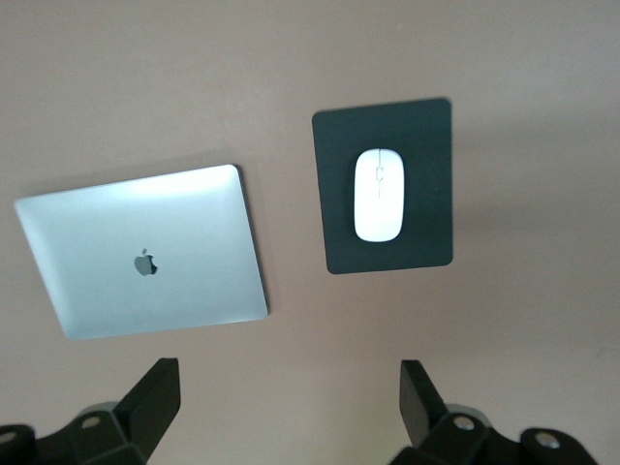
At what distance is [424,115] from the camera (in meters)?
0.442

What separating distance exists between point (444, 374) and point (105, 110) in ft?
1.884

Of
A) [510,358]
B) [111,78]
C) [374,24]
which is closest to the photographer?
[374,24]

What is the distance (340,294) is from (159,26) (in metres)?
0.395

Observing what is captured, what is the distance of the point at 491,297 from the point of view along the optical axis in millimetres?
502

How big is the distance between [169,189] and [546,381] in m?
0.586

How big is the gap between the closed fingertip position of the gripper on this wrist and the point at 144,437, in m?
0.062

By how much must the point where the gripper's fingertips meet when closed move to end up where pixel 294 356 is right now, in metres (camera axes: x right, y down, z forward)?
(-0.016, 0.112, 0.379)

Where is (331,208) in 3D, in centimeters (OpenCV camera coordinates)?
(2.4, -3.6, 47.9)

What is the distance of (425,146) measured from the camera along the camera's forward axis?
1.481ft

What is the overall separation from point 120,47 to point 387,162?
1.118 ft

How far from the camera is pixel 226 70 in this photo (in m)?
0.438

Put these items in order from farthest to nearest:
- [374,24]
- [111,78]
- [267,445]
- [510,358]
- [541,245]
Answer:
1. [267,445]
2. [510,358]
3. [541,245]
4. [111,78]
5. [374,24]

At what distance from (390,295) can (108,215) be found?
0.389m

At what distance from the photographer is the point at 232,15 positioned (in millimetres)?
421

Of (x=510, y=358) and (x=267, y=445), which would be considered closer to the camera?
(x=510, y=358)

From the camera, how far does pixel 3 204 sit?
0.498 metres

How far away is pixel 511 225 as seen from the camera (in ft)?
1.553

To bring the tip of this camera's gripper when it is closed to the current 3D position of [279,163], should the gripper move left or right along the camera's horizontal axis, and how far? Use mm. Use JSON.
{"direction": "left", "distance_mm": 31}

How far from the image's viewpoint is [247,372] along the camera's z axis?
554 mm

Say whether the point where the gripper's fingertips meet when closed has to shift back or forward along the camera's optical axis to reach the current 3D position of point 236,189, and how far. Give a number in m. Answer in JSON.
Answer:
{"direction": "forward", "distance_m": 0.301}

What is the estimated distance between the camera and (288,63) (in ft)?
1.420

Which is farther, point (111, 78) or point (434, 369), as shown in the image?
point (434, 369)

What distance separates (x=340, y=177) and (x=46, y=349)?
1.659ft

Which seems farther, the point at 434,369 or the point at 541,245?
the point at 434,369

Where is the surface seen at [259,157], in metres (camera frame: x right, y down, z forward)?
(-0.067, -0.098, 0.465)

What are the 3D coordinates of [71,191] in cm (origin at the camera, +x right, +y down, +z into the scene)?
(-31.3, -5.9, 48.2)
